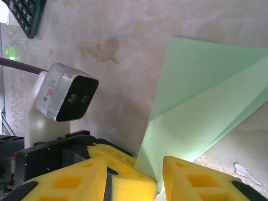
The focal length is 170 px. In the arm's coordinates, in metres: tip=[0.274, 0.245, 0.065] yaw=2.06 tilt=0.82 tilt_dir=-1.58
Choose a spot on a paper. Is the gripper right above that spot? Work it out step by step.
Paper: at (201, 104)
Where the gripper would land: (179, 141)
Offset right in the image ≈ 0.016 m
Offset up in the image ≈ 0.031 m
Image right, in the arm's axes = (cos(yaw), sin(yaw)) = (cos(2.06), sin(2.06)) = (-0.470, 0.883)
Image up, in the arm's axes = (-sin(yaw), cos(yaw)) = (-0.883, -0.470)
Move = offset right × image right + offset up × image up = 0.016 × (-0.470, 0.883) + 0.031 × (-0.883, -0.470) = (-0.035, 0.000) m
Goal = tip + move = (0.274, 0.245) + (-0.035, 0.000) = (0.239, 0.245) m
Distance to move = √((-0.035)² + 0.000²) = 0.035 m
Lined up (within 0.02 m)? 0.035 ≥ 0.02, so no
